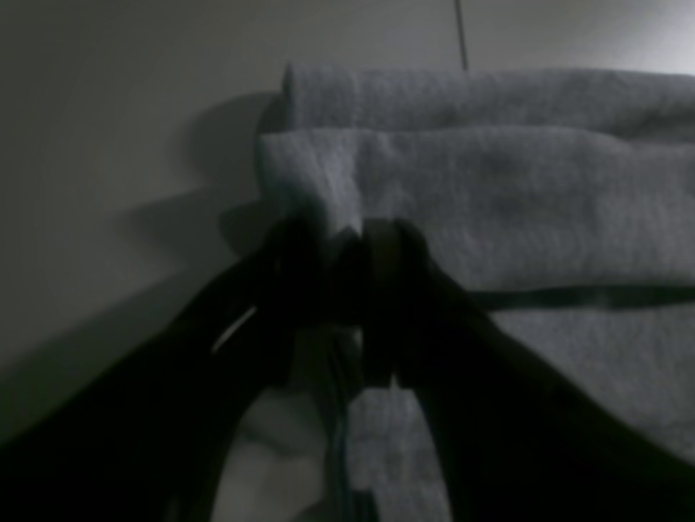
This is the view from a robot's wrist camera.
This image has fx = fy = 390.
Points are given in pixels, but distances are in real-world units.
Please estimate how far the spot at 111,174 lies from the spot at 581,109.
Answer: 15.2 cm.
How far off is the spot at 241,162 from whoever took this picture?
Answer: 11.7 cm.
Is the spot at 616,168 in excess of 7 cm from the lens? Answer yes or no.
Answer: Yes.
